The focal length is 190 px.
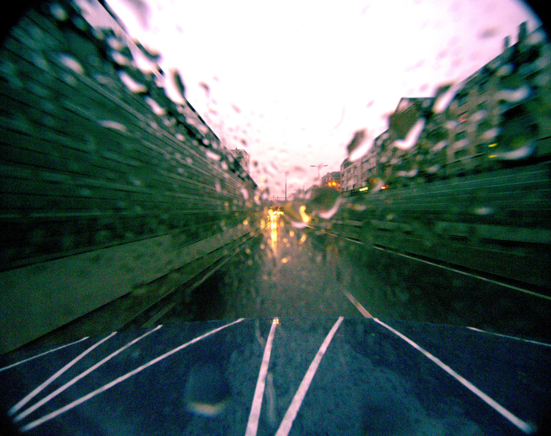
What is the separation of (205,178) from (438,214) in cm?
1927

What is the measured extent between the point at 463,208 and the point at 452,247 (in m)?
3.18

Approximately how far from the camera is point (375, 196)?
1091 inches

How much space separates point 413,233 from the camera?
19.8 meters

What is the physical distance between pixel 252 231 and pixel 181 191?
1594cm

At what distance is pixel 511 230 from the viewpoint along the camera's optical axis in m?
11.6

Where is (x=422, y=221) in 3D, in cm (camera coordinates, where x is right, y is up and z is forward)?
(1409, -11, 1863)

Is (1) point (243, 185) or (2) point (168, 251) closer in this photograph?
(2) point (168, 251)

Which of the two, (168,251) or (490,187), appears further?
(490,187)

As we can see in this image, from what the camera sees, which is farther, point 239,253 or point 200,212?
point 239,253

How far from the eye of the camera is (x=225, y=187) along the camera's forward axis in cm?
1071

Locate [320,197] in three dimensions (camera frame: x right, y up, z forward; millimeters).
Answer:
(5720, 2984, 25323)

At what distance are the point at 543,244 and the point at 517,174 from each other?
13.3 feet

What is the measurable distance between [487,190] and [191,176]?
18.1 m

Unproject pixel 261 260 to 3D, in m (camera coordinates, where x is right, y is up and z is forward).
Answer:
(-0.62, -1.61, 7.73)

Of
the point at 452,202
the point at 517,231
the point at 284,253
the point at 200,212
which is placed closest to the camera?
the point at 200,212

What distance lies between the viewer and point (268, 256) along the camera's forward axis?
8512 mm

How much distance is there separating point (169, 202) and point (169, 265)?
1655 mm

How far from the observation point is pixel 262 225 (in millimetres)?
33476

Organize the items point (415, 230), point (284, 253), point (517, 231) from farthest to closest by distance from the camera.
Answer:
point (415, 230)
point (517, 231)
point (284, 253)

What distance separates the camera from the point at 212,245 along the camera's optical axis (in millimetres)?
8299

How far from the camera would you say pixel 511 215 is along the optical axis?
11571 mm

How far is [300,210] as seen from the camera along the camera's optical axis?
47.7m
